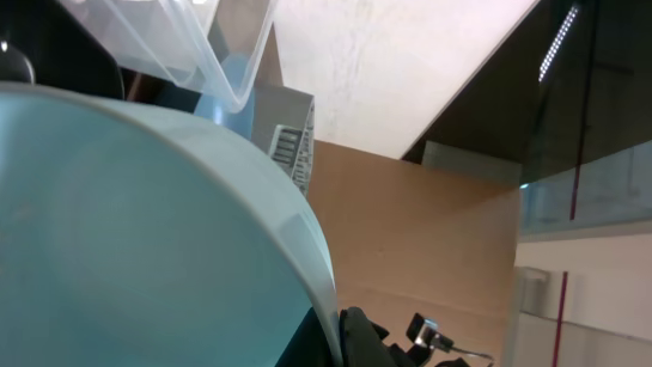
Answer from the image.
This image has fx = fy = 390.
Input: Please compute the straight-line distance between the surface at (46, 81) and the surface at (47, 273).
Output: 123mm
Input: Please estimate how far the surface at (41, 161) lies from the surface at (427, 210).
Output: 1174mm
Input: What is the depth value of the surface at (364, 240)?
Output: 1190mm
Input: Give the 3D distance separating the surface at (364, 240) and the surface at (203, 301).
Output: 1063mm
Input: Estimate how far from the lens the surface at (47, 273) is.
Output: 136mm
